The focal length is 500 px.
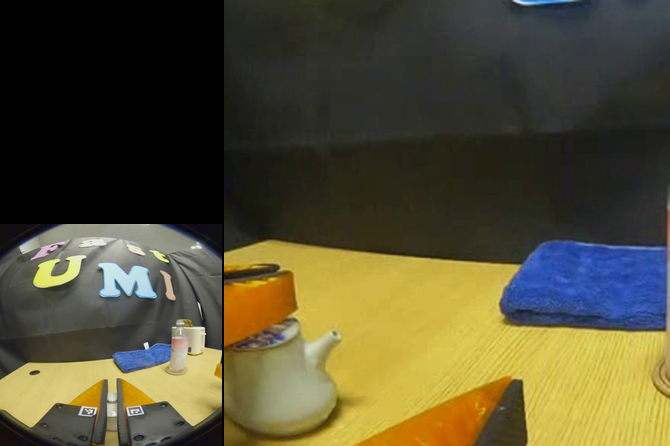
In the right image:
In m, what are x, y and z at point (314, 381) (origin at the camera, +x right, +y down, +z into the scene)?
(-0.090, 0.109, 0.277)

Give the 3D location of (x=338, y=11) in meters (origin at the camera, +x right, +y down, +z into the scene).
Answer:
(-0.186, -0.337, 0.640)

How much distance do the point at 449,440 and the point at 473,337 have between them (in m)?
0.295

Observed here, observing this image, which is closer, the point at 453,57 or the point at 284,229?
the point at 453,57

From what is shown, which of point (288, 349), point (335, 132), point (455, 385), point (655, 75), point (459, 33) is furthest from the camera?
point (335, 132)

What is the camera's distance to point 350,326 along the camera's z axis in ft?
1.462

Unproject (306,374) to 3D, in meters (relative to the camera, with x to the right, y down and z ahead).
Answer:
(-0.093, 0.102, 0.273)

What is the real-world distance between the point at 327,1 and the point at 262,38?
5.52 inches

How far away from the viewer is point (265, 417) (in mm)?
254

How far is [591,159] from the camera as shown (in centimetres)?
54.2

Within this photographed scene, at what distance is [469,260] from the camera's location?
64.5cm

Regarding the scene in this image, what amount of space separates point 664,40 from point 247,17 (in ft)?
2.190

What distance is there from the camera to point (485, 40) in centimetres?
56.0

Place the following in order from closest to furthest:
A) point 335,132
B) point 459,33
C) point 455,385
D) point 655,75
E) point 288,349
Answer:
point 288,349, point 455,385, point 655,75, point 459,33, point 335,132

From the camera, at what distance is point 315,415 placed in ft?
0.888

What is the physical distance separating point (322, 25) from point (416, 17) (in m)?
0.166

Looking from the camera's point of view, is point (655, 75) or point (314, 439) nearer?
point (314, 439)

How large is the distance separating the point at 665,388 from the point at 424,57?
20.48 inches

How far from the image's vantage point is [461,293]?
0.519 meters

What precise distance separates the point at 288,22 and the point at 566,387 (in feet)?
2.281

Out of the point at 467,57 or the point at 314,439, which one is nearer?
the point at 314,439

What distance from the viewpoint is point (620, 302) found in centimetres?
39.1

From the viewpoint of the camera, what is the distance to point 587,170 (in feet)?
1.794
